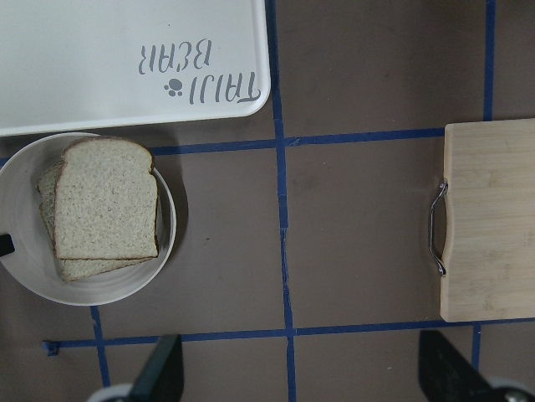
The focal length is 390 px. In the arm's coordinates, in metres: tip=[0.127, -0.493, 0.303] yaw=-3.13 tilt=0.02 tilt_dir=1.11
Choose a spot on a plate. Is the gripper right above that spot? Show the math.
Plate: pixel (32, 263)
Where the gripper would land: (282, 215)
Offset right in the image ≈ -0.299 m
Offset up in the image ≈ -0.049 m
Image right, in the arm's axes = (cos(yaw), sin(yaw)) = (cos(-3.13), sin(-3.13)) = (-1.000, -0.012)
Image up, in the arm's axes = (-sin(yaw), cos(yaw)) = (0.012, -1.000)
Move = offset right · image right + offset up · image up = -0.299 · (-1.000, -0.012) + (-0.049) · (0.012, -1.000) = (0.298, 0.053) m
Goal = tip + move = (0.127, -0.493) + (0.298, 0.053) = (0.425, -0.440) m
Length of the move = √(0.298² + 0.053²) = 0.303 m
Lined up (within 0.02 m)? 0.303 ≥ 0.02, so no
